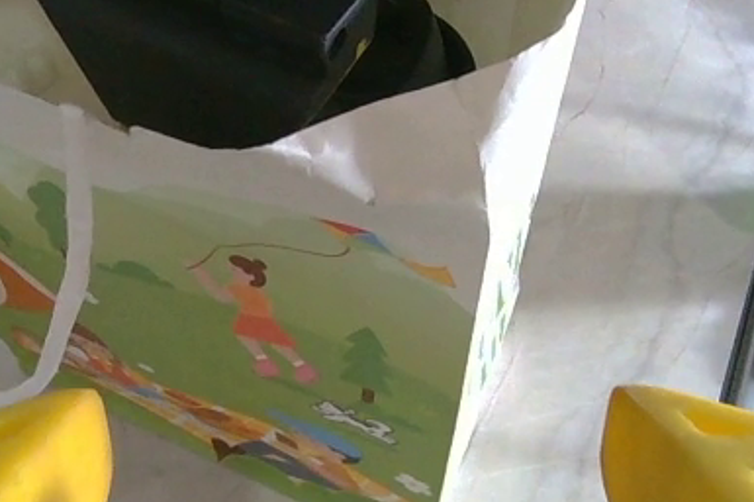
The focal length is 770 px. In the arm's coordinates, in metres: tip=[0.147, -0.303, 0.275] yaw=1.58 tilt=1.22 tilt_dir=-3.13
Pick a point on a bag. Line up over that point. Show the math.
Bag: pixel (290, 304)
Going straight down, the gripper lands: below the picture
Gap right in the picture ≈ -0.014 m
Gap up in the picture ≈ 0.053 m
Picture right, in the arm's axes = (cos(yaw), sin(yaw)) = (cos(1.58), sin(1.58)) = (-0.009, 1.000)
Picture up, in the arm's axes = (-sin(yaw), cos(yaw)) = (-1.000, -0.009)
Move = gap right · picture right + gap up · picture up = -0.014 · (-0.009, 1.000) + 0.053 · (-1.000, -0.009) = (-0.053, -0.014) m
Target = tip + move = (0.147, -0.303) + (-0.053, -0.014) = (0.094, -0.317) m
Length of the move = √((-0.053)² + (-0.014)²) = 0.055 m
Lined up before the move (within 0.02 m)? 0.055 ≥ 0.02, so no
